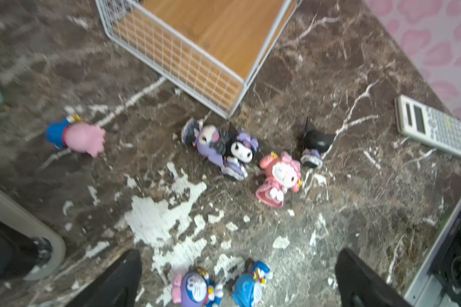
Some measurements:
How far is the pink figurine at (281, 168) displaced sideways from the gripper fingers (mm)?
Right 53 mm
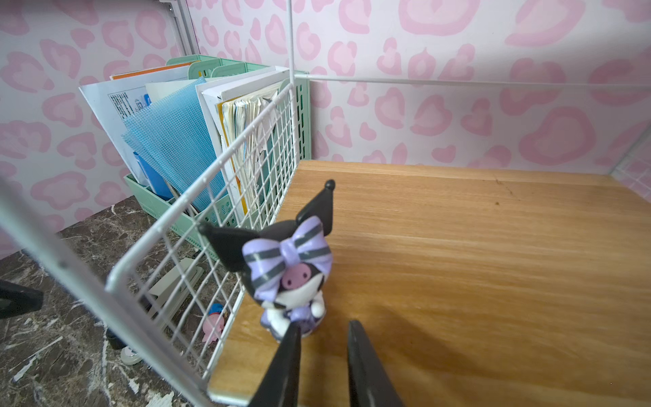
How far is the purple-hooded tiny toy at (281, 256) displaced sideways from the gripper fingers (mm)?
Left 16 mm
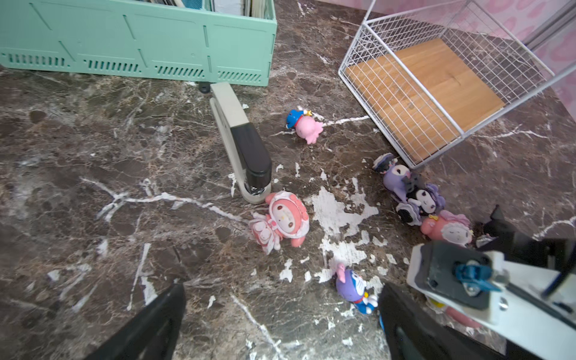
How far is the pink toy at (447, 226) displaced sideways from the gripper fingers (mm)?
Right 199 mm
